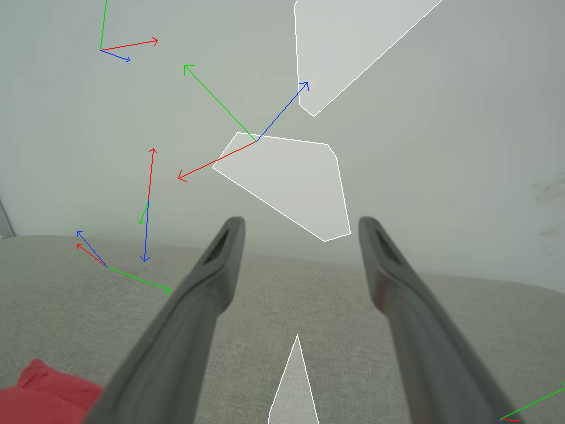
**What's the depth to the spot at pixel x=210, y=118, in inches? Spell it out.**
twenty-four inches

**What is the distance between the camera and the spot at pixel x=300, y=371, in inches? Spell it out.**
eleven inches

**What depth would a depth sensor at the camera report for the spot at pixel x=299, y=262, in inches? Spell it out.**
twenty inches

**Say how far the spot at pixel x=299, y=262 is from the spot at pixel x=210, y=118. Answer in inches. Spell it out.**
fourteen inches

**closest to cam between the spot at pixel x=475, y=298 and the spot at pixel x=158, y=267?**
the spot at pixel x=475, y=298

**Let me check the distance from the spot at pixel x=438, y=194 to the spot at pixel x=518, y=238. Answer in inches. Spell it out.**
eight inches

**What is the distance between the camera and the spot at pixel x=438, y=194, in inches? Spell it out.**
twenty-two inches

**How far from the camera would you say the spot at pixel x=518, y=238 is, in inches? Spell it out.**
twenty-two inches

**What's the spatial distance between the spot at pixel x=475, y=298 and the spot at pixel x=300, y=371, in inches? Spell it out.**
eleven inches

